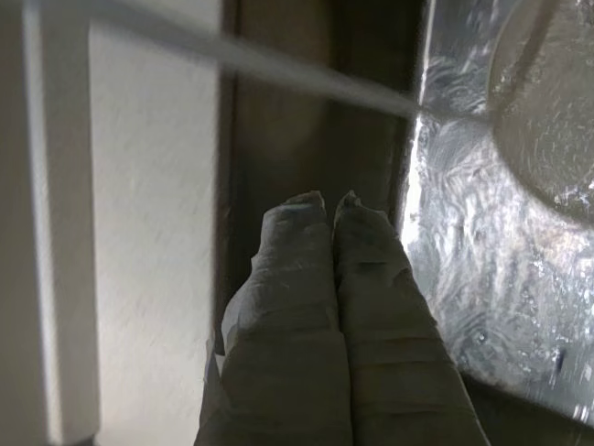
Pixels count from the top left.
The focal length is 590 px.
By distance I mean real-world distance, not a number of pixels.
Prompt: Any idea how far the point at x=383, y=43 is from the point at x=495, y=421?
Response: 33.8 cm

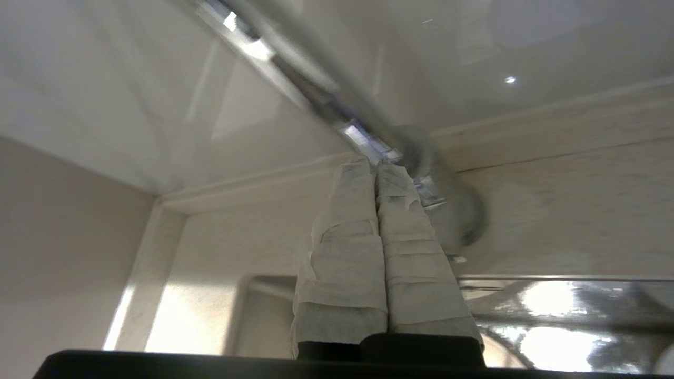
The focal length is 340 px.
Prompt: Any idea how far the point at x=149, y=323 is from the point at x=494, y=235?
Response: 42.1 cm

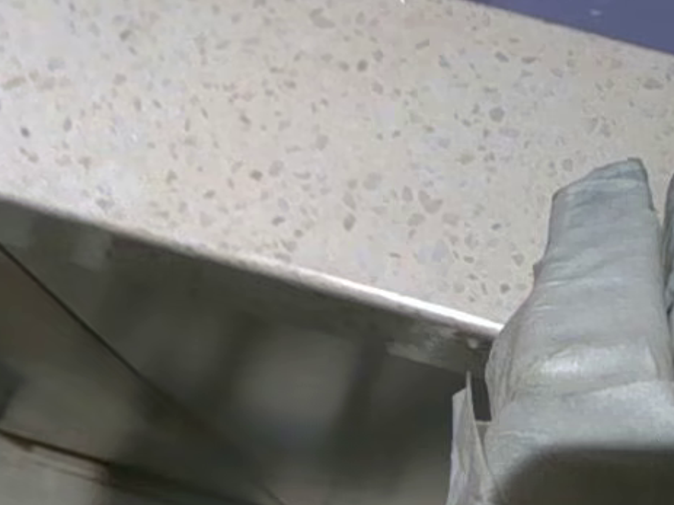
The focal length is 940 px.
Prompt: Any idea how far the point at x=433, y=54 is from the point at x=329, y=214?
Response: 5.8 cm

